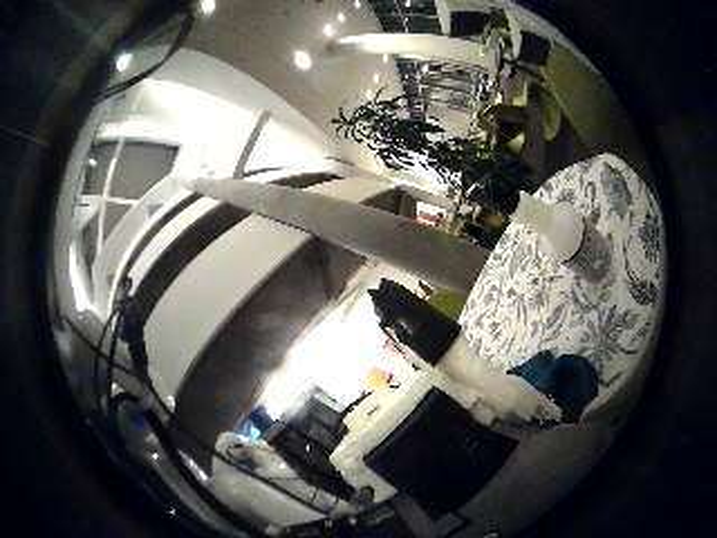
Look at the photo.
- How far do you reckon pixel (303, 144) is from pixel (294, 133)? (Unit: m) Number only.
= 0.54
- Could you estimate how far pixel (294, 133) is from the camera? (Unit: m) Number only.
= 3.53
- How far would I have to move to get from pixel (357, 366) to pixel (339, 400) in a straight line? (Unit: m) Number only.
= 1.09
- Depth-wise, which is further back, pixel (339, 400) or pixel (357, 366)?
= pixel (357, 366)
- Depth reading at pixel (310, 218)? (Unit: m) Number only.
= 2.18
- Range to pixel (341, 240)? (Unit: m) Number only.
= 2.11
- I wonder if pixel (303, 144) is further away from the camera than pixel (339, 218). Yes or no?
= yes
